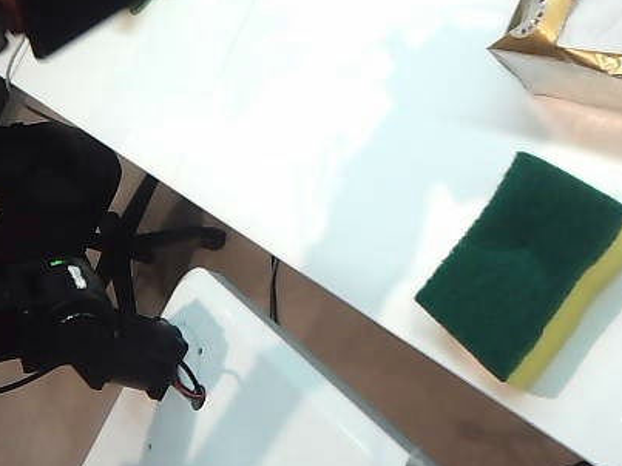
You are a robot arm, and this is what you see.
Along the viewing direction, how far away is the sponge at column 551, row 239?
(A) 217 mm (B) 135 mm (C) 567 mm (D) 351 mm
(D) 351 mm
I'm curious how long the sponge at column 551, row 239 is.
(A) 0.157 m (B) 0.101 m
(B) 0.101 m
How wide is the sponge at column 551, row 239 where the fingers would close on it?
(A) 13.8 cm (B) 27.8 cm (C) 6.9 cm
(C) 6.9 cm
